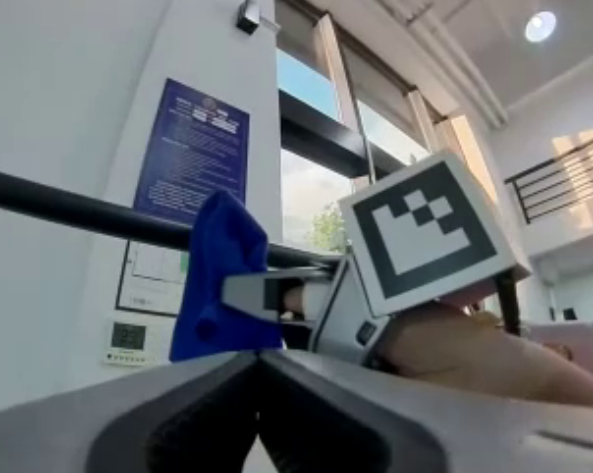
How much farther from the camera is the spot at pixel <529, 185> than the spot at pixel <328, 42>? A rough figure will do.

Roughly 154 cm.

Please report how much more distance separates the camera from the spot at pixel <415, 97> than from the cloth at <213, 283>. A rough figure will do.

It's 331 cm deeper.

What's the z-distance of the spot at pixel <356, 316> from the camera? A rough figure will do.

About 14 cm from the camera.

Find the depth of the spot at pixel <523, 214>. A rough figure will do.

The depth is 397 cm.

